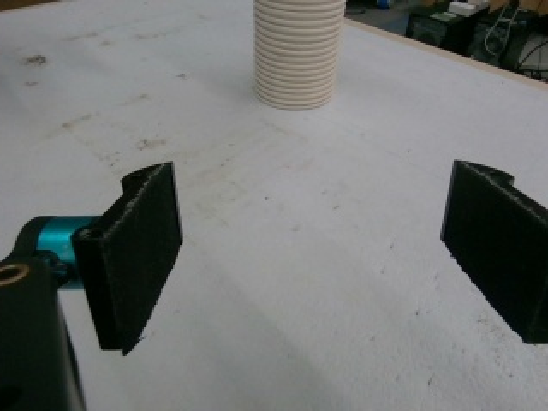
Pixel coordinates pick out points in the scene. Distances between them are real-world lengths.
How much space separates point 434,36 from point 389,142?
1.447 metres

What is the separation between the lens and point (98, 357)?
0.164 meters

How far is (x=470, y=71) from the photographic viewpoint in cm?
38.4

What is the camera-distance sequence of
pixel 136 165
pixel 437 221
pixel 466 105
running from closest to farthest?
pixel 437 221 → pixel 136 165 → pixel 466 105

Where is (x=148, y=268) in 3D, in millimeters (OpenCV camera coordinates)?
(-31, 15, 92)

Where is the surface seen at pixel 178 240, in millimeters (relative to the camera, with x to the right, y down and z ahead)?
(-31, 11, 122)

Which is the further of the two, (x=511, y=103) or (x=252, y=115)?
(x=511, y=103)

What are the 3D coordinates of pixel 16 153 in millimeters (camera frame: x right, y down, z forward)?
(-185, -38, 269)

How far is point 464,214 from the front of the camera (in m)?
0.102

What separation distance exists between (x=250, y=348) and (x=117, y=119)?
0.743 ft

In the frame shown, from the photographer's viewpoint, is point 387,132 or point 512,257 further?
point 387,132

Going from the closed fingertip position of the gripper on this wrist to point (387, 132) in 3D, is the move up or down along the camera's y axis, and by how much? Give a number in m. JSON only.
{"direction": "up", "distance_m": 0.067}

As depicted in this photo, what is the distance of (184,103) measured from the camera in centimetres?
32.4

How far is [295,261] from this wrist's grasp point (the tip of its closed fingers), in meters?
0.094

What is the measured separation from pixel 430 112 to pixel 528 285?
10.81 inches

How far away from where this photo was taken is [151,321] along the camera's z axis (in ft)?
0.578

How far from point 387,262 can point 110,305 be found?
0.525 feet

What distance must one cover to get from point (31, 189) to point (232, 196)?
130 millimetres

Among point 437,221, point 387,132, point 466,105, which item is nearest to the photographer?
point 437,221

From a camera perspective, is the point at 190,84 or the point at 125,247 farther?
the point at 190,84

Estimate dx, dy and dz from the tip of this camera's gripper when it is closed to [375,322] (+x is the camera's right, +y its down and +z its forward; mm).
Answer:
(38, 48, 64)

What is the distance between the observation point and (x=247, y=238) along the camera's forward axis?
0.214m

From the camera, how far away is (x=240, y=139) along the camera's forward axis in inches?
11.29

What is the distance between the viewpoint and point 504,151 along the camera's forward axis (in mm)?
280

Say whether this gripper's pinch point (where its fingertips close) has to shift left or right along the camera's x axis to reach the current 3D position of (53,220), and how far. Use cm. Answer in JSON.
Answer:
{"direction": "left", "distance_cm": 6.3}

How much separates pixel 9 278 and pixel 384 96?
33.1 centimetres

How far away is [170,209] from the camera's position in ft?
0.373
